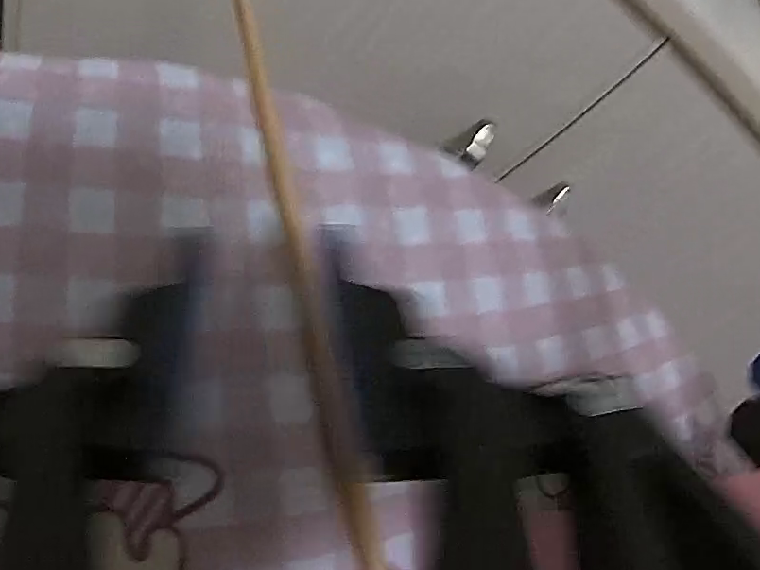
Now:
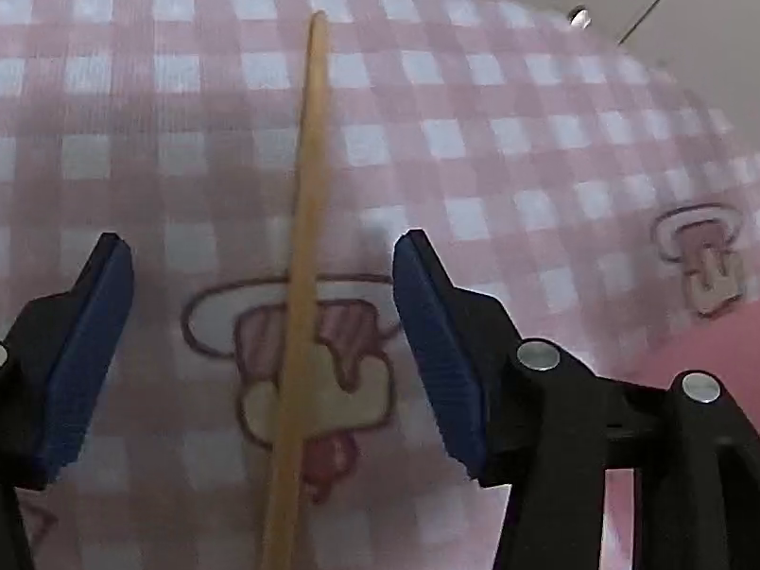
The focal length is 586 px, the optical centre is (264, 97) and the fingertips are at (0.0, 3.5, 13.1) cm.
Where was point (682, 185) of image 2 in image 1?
[554, 356]
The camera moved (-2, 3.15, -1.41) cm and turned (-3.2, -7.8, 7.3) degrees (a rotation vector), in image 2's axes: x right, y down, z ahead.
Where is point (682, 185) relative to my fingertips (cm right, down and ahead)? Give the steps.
In image 1: (554, 356)
Lens distortion: too large to triangulate
Estimated depth ≈ 16.5 cm
Right of the camera ≈ 14.6 cm
Down from the camera ≈ 3.1 cm
Offset = (right, down, depth) - fingertips = (14.6, 3.1, 16.5) - (0.0, 3.5, 13.1) = (14.6, -0.4, 3.4) cm
Between the fingers? no
